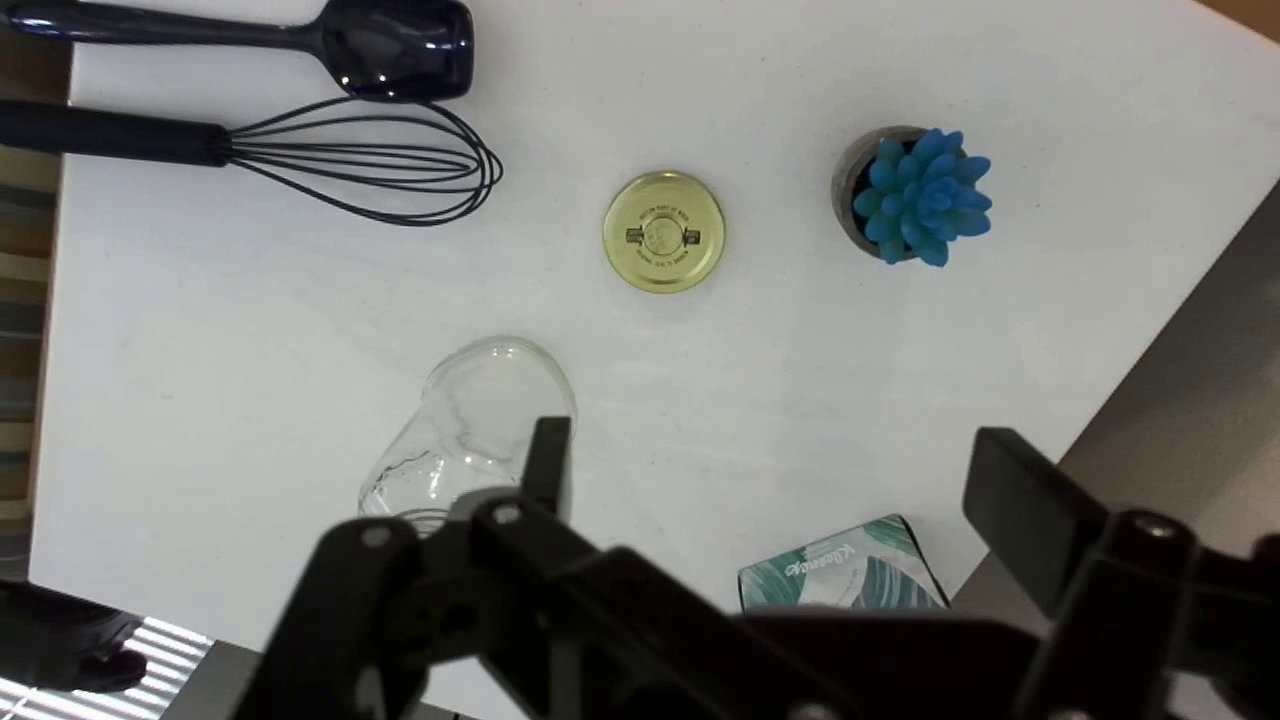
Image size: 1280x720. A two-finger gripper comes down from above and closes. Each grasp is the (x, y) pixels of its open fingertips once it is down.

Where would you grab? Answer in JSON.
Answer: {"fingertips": [[850, 267], [966, 110]]}

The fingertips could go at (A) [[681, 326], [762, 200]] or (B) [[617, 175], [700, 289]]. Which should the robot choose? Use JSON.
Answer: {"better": "B", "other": "slips"}

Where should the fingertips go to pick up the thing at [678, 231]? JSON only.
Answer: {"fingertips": [[582, 237], [744, 225]]}

